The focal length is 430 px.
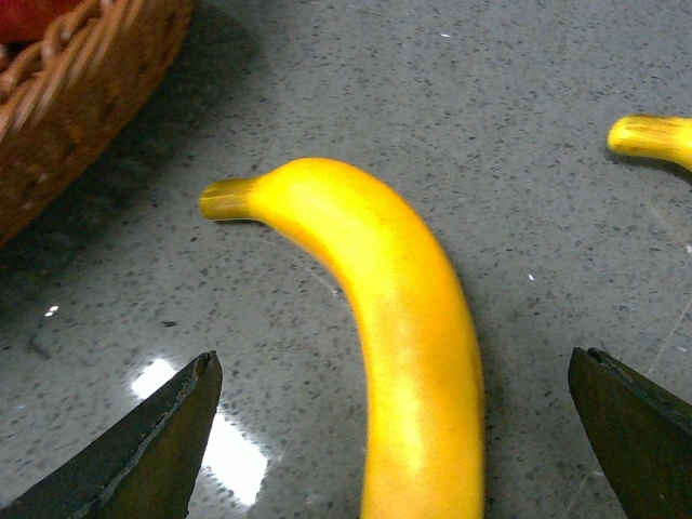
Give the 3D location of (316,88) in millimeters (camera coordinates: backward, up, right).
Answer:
(-211, 87, -15)

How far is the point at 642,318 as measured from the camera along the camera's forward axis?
0.16m

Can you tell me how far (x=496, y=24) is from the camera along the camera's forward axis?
0.720ft

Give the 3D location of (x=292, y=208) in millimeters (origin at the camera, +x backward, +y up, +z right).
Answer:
(-152, 20, -19)

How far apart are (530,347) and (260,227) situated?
4.65 inches

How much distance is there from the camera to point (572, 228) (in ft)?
0.58

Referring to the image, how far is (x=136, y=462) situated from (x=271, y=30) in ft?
0.73

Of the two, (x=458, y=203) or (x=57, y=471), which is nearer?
(x=57, y=471)

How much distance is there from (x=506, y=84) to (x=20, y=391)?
24.8cm

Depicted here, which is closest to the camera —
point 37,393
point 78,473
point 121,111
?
point 78,473

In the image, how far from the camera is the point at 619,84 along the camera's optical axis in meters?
0.20

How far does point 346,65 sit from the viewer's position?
216mm

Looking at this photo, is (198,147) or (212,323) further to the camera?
(198,147)

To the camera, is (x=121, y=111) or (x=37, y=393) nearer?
(x=37, y=393)

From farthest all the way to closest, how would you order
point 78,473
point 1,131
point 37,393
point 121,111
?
point 121,111, point 37,393, point 1,131, point 78,473

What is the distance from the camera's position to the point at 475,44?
0.21 m

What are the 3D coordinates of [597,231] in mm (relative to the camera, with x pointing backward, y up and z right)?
(-175, 13, 102)

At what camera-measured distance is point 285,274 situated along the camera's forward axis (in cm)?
17.6

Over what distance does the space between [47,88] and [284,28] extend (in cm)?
13.5

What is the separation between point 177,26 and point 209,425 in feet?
0.63

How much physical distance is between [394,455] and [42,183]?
0.16 metres

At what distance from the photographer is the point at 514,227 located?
178mm

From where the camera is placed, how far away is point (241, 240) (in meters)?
0.18
